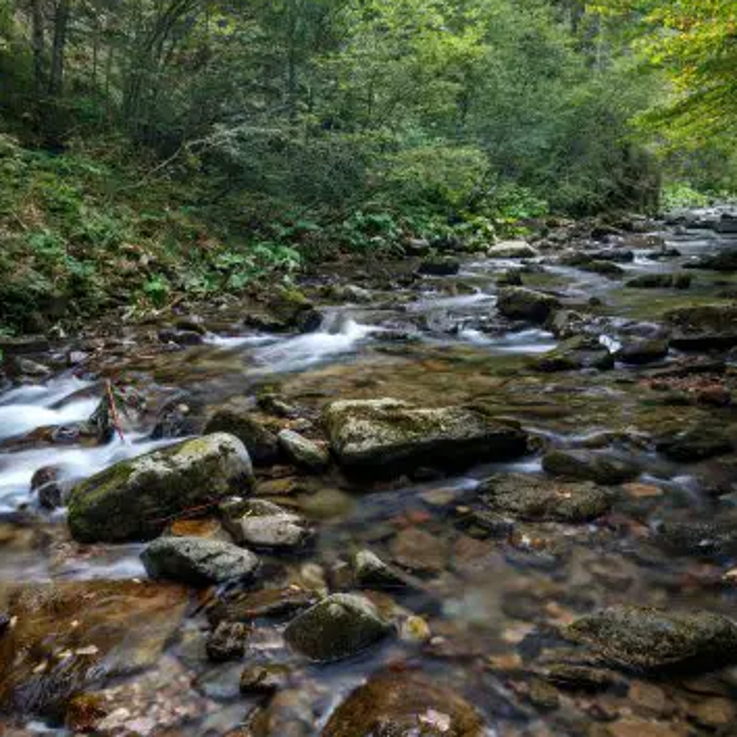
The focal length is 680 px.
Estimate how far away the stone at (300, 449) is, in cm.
464.5
